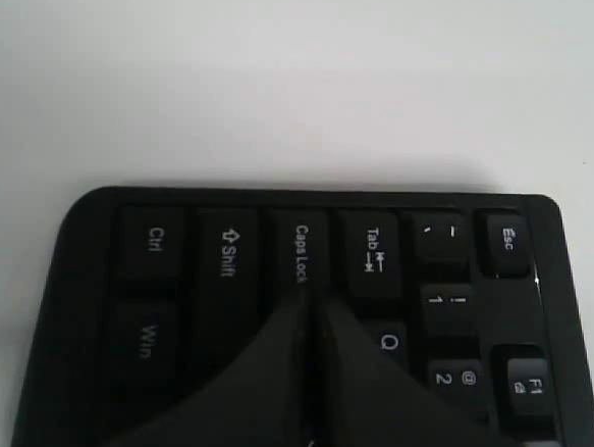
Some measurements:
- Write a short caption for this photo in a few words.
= Black keyboard on a white surface
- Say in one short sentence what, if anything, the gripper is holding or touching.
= The gripper doesn't appear to be holding anything, though its dark, blurry tip hides part of the view.
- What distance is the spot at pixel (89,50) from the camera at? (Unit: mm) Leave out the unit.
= 161
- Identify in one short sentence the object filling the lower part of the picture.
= It is a black computer keyboard, seen turned on its side.
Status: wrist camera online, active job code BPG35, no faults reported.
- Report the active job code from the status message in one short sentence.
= The active job code is BPG35.
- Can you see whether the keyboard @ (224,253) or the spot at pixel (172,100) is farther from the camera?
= spot at pixel (172,100)
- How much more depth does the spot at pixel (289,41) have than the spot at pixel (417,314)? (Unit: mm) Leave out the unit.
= 43
